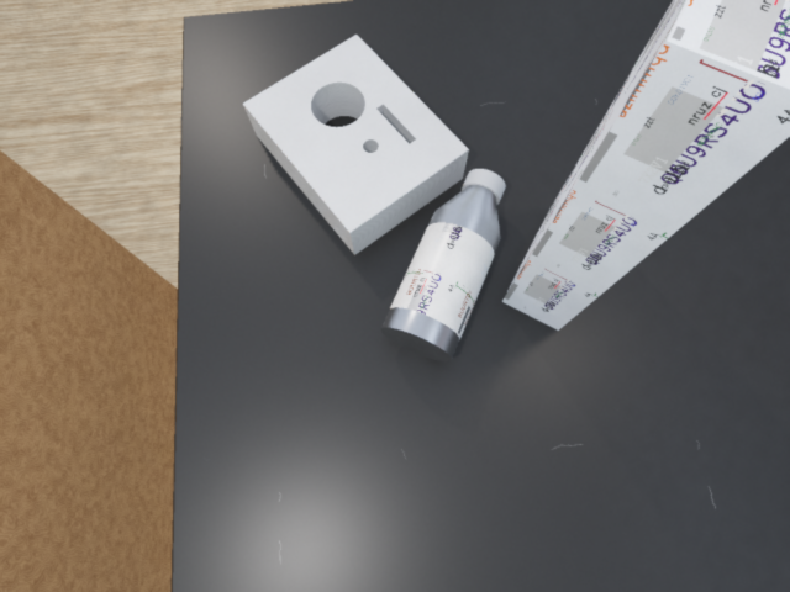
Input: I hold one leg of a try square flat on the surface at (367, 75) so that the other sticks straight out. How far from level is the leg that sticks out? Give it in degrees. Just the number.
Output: 90
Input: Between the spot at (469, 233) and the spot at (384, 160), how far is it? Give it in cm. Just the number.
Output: 9
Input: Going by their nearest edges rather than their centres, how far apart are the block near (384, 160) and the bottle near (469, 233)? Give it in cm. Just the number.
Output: 1
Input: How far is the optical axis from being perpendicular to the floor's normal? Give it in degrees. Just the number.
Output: 72
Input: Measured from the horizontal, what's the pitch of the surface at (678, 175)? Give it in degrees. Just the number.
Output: 90
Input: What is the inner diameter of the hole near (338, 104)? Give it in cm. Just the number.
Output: 4
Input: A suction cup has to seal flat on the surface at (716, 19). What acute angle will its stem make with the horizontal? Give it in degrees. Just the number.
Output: 90
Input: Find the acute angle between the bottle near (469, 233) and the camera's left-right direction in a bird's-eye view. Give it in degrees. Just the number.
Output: 66
